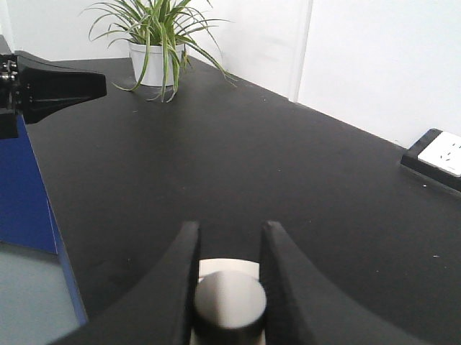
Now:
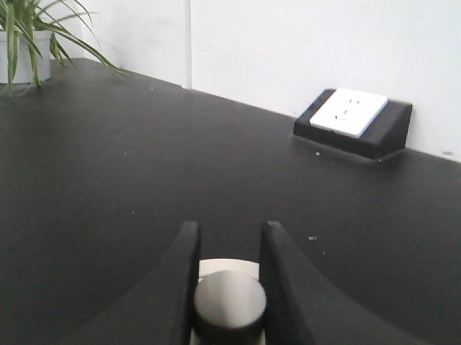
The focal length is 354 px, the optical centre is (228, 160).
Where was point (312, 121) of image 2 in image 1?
[419, 156]
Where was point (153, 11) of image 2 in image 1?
[270, 31]
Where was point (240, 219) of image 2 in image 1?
[384, 236]
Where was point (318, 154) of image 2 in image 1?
[424, 185]
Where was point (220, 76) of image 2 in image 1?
[328, 97]
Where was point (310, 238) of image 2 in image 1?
[435, 255]
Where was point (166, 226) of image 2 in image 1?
[337, 235]
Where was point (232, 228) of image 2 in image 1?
[381, 242]
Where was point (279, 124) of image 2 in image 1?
[386, 151]
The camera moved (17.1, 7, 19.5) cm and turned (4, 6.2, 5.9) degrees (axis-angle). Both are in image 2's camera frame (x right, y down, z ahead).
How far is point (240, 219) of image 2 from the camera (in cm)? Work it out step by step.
Match in image 1: (384, 236)
Lens distortion: small
Corrected for the turn = (384, 236) rotated by (-4, -6.2, -5.9) degrees = (350, 244)
Parallax in x = 350 - 240 = 110 px
Pixels from centre = 350 - 228 = 122 px
Depth = (focal length * move right - pixels from centre * move ahead) / parallax = (354 * 17.1 - 122 * 19.5) / 110 = (6053.4 - 2379) / 110 = 3674.4 / 110 = 33.4 cm
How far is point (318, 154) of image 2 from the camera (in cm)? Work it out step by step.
Match in image 1: (424, 185)
Lens distortion: small
Corrected for the turn = (424, 185) rotated by (-4, -6.2, -5.9) degrees = (380, 191)
Parallax in x = 380 - 318 = 62 px
Pixels from centre = 380 - 228 = 152 px
Depth = (focal length * move right - pixels from centre * move ahead) / parallax = (354 * 17.1 - 152 * 19.5) / 62 = (6053.4 - 2964) / 62 = 3089.4 / 62 = 49.8 cm
